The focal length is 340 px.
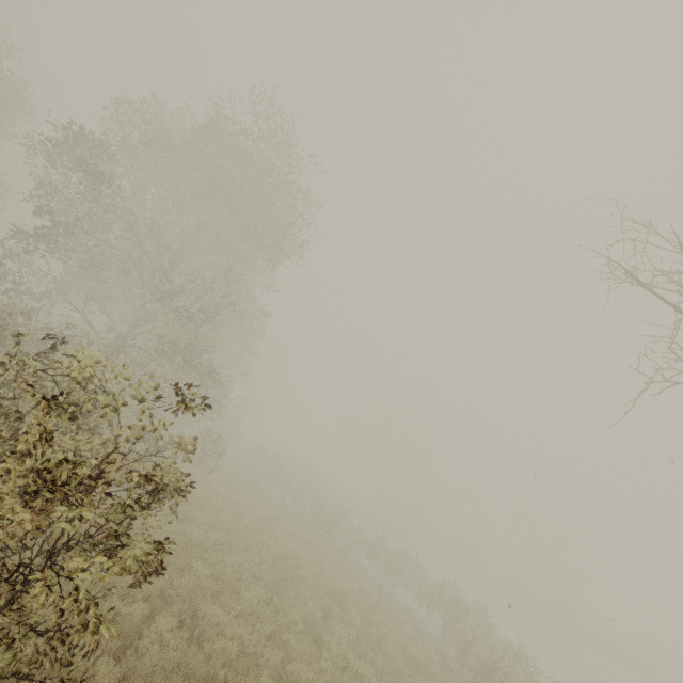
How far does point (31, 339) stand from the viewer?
10.9m

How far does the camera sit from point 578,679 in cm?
2134

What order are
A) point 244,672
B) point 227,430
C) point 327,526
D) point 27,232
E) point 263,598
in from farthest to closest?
point 227,430 → point 327,526 → point 27,232 → point 263,598 → point 244,672

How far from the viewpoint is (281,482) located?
2375cm

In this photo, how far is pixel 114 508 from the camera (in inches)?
124

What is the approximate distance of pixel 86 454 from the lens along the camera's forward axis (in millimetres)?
4184

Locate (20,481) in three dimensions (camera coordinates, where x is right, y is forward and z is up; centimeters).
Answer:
(-263, 280, -115)

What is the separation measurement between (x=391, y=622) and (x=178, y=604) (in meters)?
8.71

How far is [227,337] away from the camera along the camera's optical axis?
25922mm

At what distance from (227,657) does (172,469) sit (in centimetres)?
562

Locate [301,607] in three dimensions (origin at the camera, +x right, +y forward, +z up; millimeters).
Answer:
(-1098, 9367, -7303)

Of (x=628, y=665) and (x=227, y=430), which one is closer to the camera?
(x=227, y=430)

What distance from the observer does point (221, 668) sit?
6.33 metres

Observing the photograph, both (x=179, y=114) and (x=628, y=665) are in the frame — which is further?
(x=628, y=665)

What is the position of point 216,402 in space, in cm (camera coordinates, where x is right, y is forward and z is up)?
(-737, 2008, -361)

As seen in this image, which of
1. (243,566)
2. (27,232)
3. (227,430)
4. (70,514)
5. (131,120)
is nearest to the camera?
(70,514)

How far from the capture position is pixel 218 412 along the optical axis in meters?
20.1

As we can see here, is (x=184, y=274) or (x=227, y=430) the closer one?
(x=184, y=274)
